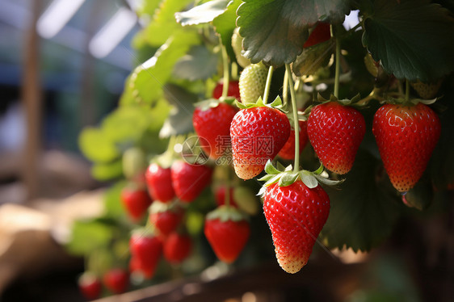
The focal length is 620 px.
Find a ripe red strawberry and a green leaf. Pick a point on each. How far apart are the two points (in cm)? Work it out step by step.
Ripe red strawberry: at (295, 221), depth ≈ 28.7 cm
Green leaf: at (362, 207), depth ≈ 37.3 cm
Gap in the image plane ≈ 5.0 cm
Depth gap = 37.3 - 28.7 = 8.6 cm
Straight-line distance = √(gap in the image plane² + depth gap²) = √(5.0² + 8.6²) = 9.9 cm
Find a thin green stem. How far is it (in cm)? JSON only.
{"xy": [294, 119], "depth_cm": 28.5}
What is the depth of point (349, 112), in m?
0.294
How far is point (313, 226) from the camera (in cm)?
28.9
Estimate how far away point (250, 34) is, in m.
0.280
